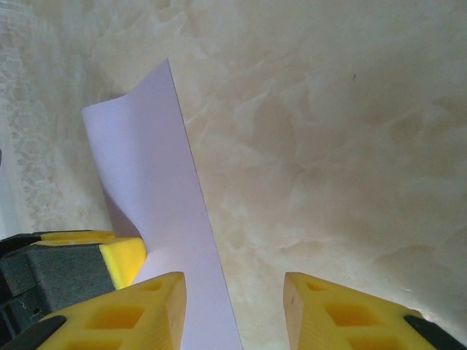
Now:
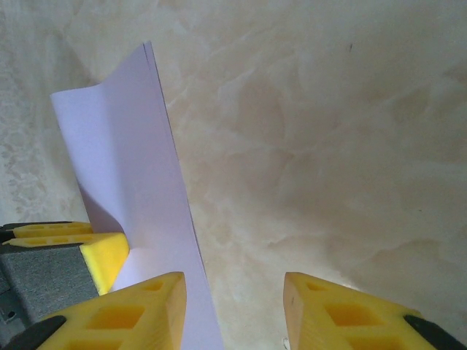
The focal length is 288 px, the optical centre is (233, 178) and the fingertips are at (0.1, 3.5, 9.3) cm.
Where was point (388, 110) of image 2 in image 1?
[387, 132]
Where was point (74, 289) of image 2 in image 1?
[93, 287]
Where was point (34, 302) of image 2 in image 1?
[57, 299]
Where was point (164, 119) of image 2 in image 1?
[183, 133]
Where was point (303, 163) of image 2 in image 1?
[312, 176]
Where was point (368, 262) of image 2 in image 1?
[370, 266]
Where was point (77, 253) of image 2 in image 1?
[97, 252]
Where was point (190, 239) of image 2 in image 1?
[208, 244]
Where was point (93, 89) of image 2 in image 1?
[117, 101]
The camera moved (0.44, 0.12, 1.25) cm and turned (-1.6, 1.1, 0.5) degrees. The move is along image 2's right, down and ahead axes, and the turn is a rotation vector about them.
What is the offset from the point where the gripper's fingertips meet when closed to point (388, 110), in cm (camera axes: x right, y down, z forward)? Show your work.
In image 1: (387, 132)
Lens distortion: small
Corrected for the turn = (387, 132) rotated by (1.6, -1.1, -0.5) degrees = (380, 123)
Parallax in y = 123 - 110 = 13 px
Pixels from centre = 123 - 178 = -55 px
Depth = (focal length × move down - pixels from centre × move ahead) / parallax = (288 × 0.12 - (-55) × 1.25) / 13 = (34.56 - (-68.75)) / 13 = 103.31 / 13 = 7.9 cm
Right of the camera = (x - centre x) × depth / focal length = (388 - 233) × 7.9 / 288 = 4.3 cm
Down from the camera = (y - centre y) × depth / focal length = (110 - 178) × 7.9 / 288 = -1.9 cm
From the fingertips = (right, down, depth) - fingertips = (4.3, -1.9, 7.9) - (0.1, 3.5, 9.3) = (4.2, -5.4, -1.4) cm
Between the fingers? no
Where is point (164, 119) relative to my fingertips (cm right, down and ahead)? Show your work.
In image 1: (183, 133)
Lens distortion: small
Corrected for the turn = (183, 133) rotated by (1.6, -1.1, -0.5) degrees = (177, 125)
Parallax in x = 177 - 164 = 13 px
Pixels from centre = 177 - 233 = -56 px
Depth = (focal length × move right - pixels from centre × move ahead) / parallax = (288 × 0.44 - (-56) × 1.25) / 13 = (126.72 - (-70)) / 13 = 196.72 / 13 = 15.1 cm
Right of the camera = (x - centre x) × depth / focal length = (164 - 233) × 15.1 / 288 = -3.6 cm
Down from the camera = (y - centre y) × depth / focal length = (119 - 178) × 15.1 / 288 = -3.1 cm
From the fingertips = (right, down, depth) - fingertips = (-3.6, -3.1, 15.1) - (0.1, 3.5, 9.3) = (-3.7, -6.6, 5.8) cm
Between the fingers? no
